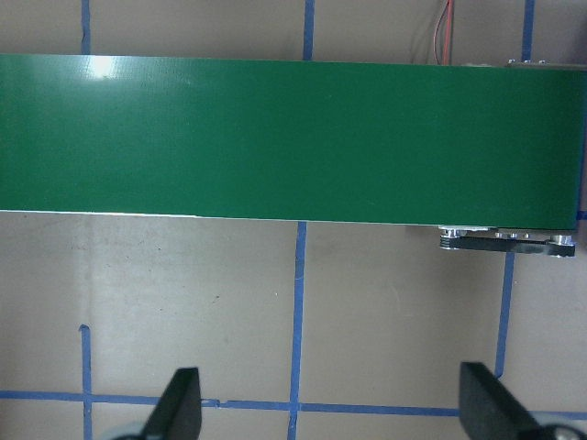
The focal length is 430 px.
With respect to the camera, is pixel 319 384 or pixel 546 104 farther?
pixel 319 384

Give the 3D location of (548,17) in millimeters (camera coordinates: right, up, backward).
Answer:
(272, 218, -456)

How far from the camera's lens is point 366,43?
0.461m

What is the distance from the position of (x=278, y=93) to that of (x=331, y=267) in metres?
0.202

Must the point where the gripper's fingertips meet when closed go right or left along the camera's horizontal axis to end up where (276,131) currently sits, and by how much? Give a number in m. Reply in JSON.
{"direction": "left", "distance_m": 0.029}

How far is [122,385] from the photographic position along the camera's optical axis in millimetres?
505

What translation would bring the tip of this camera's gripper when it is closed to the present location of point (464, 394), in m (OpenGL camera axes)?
(0.044, 0.000, 0.020)

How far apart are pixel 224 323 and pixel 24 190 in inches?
9.75

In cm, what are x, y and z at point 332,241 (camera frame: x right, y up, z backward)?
(4.2, -2.4, -48.4)

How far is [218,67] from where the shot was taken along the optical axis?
1.299 ft

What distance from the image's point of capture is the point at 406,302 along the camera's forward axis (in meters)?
0.491

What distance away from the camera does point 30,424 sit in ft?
1.680

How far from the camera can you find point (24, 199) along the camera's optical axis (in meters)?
0.409

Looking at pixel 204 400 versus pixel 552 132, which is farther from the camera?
pixel 204 400

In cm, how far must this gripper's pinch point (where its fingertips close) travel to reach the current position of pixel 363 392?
37.9

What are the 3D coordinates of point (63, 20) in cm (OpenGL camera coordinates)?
(-25.2, 21.8, -46.2)

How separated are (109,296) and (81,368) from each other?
96 millimetres

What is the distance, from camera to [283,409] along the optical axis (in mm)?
505

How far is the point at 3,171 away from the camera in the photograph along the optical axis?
1.338 feet

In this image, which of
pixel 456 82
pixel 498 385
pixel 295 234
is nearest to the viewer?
pixel 498 385

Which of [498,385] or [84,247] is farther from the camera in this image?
[84,247]

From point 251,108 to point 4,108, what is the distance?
0.236m

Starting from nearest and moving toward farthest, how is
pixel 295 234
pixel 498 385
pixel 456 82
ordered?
pixel 498 385, pixel 456 82, pixel 295 234

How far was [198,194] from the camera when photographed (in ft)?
1.336

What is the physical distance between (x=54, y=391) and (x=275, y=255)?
1.027 ft

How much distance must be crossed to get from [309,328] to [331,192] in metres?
0.177

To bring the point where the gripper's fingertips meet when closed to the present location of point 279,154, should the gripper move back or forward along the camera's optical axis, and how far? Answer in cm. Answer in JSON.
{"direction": "forward", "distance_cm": 24.3}
